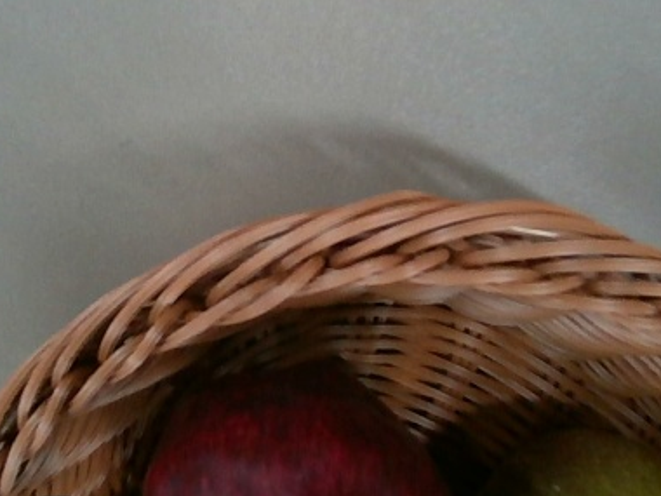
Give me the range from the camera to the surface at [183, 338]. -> 13.6 centimeters
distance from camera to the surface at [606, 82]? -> 19.3 centimeters
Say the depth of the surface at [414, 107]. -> 19.3 centimeters
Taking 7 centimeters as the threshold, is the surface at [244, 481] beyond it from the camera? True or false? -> true
